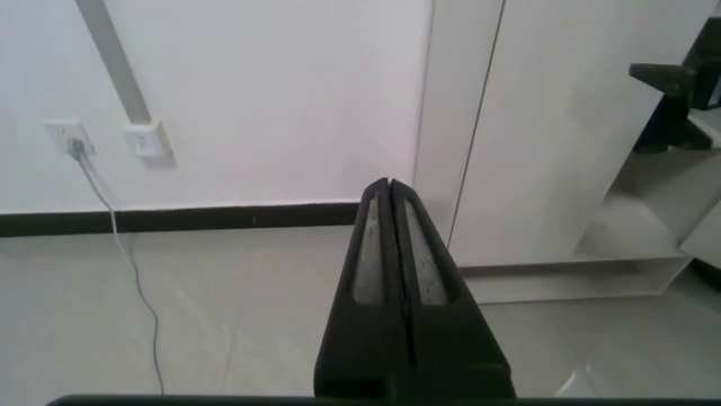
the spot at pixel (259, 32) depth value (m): 0.598
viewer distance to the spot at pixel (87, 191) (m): 0.761
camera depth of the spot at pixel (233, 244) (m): 0.822
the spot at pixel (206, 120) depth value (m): 0.685
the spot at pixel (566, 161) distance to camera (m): 0.504
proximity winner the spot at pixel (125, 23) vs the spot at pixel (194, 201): spot at pixel (125, 23)
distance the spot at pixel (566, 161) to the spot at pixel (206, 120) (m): 0.603
